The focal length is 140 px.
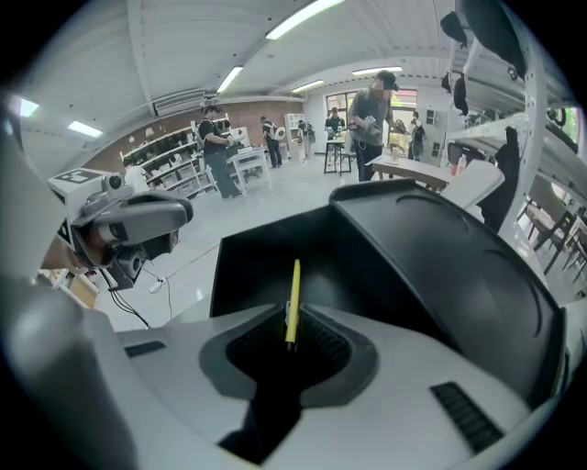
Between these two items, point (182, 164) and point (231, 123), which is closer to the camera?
point (182, 164)

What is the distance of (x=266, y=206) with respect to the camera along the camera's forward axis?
7.315ft

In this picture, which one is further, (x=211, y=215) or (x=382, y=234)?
(x=211, y=215)

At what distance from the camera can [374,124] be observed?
3.415 feet

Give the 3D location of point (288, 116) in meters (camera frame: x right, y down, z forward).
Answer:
(-0.252, -4.454, 4.182)

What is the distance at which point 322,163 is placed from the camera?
4036 mm

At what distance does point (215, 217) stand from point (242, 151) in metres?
1.305

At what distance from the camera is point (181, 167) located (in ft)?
9.207

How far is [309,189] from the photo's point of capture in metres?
2.526

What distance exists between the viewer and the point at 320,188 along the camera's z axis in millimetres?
2499

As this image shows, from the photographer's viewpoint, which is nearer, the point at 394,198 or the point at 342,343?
the point at 342,343

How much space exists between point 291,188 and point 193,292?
7.761 feet

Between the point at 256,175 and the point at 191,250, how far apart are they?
9.663 feet

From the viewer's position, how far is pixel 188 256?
155.6 cm

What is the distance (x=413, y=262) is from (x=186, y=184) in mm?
4463

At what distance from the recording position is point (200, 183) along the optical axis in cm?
329.5

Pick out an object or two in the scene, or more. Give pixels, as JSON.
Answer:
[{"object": "utility knife", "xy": [293, 300]}, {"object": "box", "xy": [440, 267]}]

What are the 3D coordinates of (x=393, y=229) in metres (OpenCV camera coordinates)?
(0.081, -0.005, 0.100)
